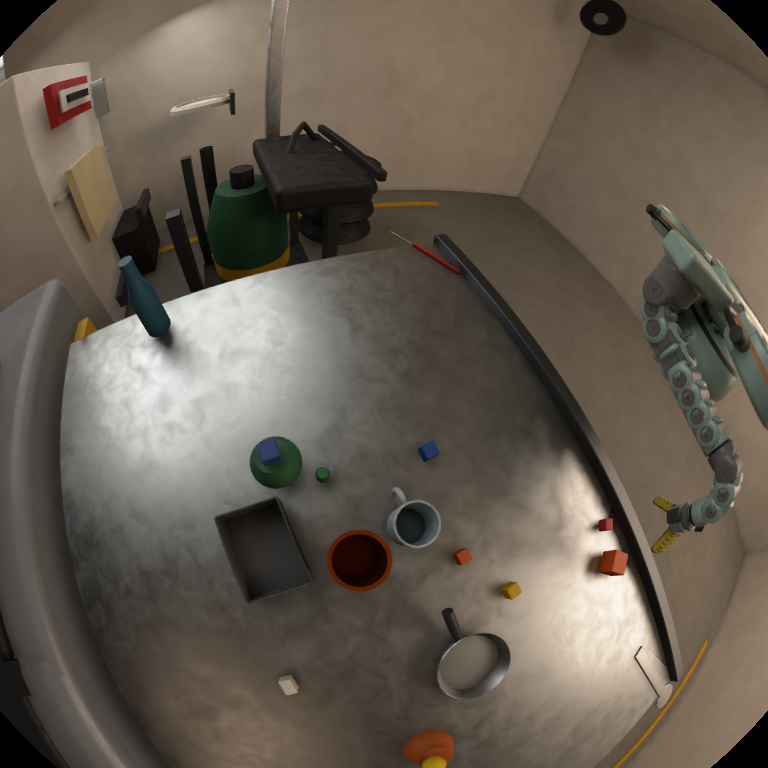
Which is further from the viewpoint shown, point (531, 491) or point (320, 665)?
point (531, 491)

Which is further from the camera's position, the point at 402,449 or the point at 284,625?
the point at 402,449

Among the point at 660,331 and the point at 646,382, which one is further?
the point at 646,382

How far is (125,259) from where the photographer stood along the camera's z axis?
1.540 ft

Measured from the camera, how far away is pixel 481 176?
321.4 cm

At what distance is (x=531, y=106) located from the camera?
2315mm

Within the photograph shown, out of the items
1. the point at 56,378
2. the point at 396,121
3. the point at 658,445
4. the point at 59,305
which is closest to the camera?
the point at 56,378

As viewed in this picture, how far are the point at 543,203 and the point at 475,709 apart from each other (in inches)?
194.98

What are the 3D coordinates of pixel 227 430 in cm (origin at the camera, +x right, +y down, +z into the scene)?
(-33.3, 9.9, 58.3)

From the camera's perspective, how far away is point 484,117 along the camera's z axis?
7.848ft

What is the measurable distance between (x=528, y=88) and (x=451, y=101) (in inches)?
45.26

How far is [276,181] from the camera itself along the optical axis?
0.962m

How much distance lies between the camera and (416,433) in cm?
65.7

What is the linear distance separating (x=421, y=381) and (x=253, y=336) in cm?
43.2

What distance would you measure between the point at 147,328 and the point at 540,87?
450.3cm

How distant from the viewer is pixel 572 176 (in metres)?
2.799

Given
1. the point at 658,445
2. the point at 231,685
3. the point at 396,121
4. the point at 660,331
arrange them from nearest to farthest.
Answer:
the point at 231,685, the point at 660,331, the point at 658,445, the point at 396,121

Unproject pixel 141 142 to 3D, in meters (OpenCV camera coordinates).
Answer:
(-1.949, -1.941, 1.311)

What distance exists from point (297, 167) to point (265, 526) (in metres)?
1.334

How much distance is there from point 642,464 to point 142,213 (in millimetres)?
4250

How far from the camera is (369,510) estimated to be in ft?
1.832

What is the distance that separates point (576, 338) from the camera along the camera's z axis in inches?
89.16

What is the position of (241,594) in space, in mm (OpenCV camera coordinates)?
(-266, 393, 428)
